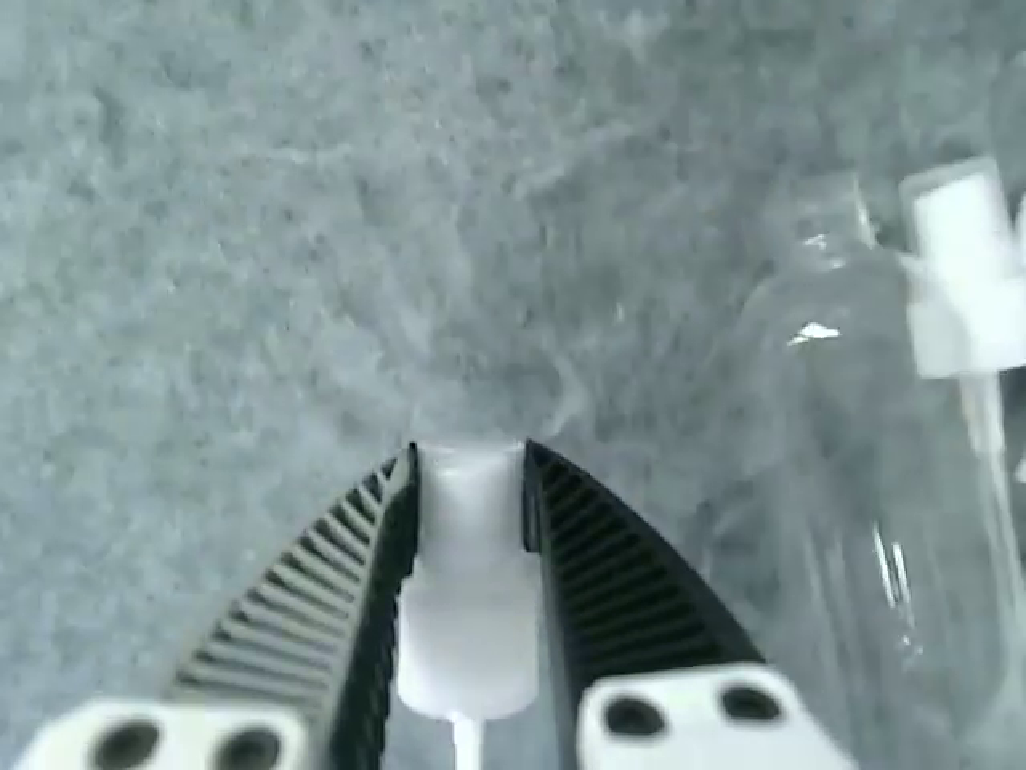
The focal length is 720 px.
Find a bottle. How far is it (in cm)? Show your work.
Location: (885, 552)
Edges: (759, 496), (976, 458)
Span in the image = √((976 − 759)² + (496 − 458)²) = 220 px
True span ≈ 4.7 cm
Depth = focal length × true span ÷ span in the image = 720 × 4.7 ÷ 220 = 15.4 cm
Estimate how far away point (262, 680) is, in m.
0.08
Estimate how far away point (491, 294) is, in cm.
16.8
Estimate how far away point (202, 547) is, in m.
0.18
